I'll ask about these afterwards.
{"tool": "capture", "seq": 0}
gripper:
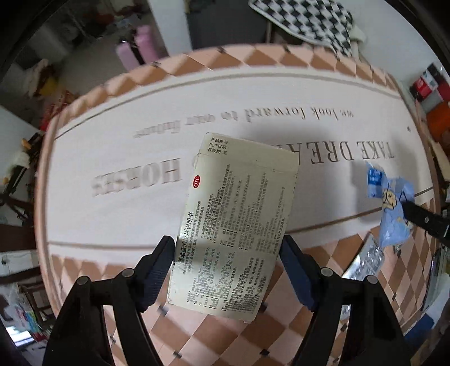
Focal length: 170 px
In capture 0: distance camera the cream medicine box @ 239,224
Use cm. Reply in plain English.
It's about 11.6 cm away.

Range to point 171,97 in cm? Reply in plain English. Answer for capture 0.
It's roughly 21.2 cm from the lens.

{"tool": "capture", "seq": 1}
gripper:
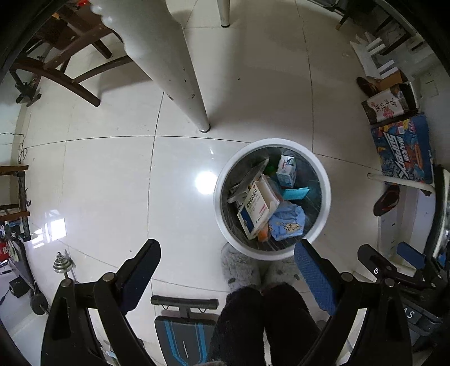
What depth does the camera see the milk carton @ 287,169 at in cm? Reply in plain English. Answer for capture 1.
35.5 cm.

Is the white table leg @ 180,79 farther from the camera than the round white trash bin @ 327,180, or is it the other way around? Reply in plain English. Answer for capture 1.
The round white trash bin is the more distant one.

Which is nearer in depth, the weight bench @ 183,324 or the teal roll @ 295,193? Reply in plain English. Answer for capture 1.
I'd say the teal roll.

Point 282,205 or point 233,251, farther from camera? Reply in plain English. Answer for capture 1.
That's point 233,251.

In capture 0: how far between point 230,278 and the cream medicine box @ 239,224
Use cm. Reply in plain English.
4.1 cm

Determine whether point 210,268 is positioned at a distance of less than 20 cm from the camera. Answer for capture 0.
Yes

